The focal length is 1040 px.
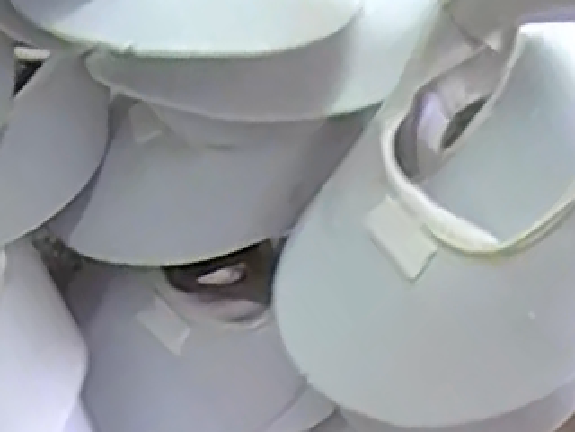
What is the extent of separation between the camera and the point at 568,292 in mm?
277

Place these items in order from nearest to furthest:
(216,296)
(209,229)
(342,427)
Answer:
(209,229) → (216,296) → (342,427)

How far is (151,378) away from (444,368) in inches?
5.65

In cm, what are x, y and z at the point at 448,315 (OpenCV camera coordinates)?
(4.5, 2.8, 29.2)

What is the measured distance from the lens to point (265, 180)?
0.36 m

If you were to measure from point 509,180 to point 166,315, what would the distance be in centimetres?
14.0

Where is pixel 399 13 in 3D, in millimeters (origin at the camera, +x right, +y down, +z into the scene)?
(38, -69, 360)

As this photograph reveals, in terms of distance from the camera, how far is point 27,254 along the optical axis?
0.35 meters

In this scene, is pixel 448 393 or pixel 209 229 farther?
pixel 209 229

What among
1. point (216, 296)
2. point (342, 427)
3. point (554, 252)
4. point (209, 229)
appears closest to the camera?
point (554, 252)

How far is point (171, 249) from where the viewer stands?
356 mm

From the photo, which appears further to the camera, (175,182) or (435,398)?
(175,182)

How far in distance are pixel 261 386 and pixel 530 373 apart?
141 mm

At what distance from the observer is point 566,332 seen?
0.28 m

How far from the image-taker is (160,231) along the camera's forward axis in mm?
357

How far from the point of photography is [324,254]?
1.062ft

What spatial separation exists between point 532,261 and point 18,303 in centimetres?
16.6

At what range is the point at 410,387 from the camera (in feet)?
0.97

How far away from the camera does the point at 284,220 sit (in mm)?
361

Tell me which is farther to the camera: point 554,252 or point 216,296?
point 216,296

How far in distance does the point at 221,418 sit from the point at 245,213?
0.295 feet

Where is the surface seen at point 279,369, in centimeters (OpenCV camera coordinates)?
(-0.3, 5.9, 40.2)
